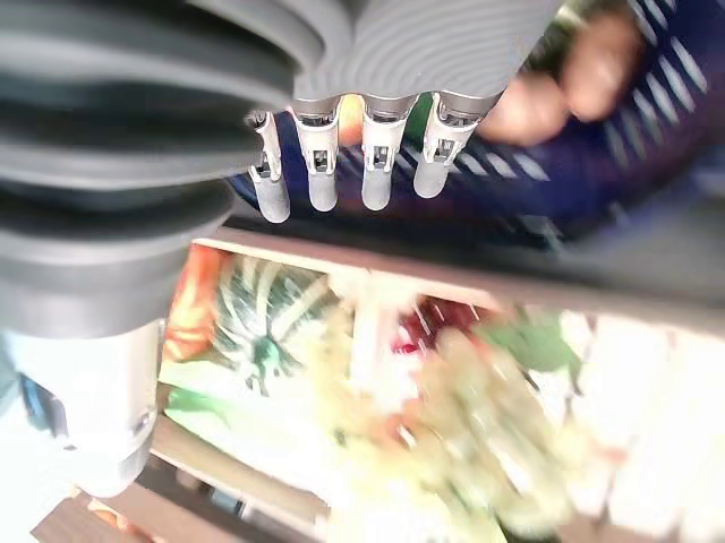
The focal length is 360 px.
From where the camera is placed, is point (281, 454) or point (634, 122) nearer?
point (634, 122)

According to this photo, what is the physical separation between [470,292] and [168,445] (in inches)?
21.57

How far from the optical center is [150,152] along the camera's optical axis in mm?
49

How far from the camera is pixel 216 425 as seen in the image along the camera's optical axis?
1.904 feet

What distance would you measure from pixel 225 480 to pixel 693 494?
2.002 ft

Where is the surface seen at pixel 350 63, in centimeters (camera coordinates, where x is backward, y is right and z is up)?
(-7.3, 0.1, 4.5)

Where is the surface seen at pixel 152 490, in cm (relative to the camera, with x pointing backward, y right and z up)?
(-58.2, -30.7, -32.4)

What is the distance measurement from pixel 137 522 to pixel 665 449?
0.71m

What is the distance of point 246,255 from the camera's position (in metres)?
0.44

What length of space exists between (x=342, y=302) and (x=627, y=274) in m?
0.28

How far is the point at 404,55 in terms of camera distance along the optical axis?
75 millimetres

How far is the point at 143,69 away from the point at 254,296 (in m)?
0.40

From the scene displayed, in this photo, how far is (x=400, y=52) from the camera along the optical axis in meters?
0.07

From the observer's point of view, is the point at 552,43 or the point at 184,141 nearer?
the point at 184,141

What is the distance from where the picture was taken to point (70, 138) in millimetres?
44

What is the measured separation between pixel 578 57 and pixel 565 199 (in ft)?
0.46

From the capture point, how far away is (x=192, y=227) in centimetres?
6.1

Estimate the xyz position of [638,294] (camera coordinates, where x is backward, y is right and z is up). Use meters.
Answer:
(-0.339, 0.274, -0.006)

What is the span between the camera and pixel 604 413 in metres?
0.43

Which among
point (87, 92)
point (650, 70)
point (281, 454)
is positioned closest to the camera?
point (87, 92)

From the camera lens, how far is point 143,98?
4.6 centimetres

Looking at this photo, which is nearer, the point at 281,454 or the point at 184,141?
the point at 184,141

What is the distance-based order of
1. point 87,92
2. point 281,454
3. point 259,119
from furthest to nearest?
1. point 281,454
2. point 259,119
3. point 87,92
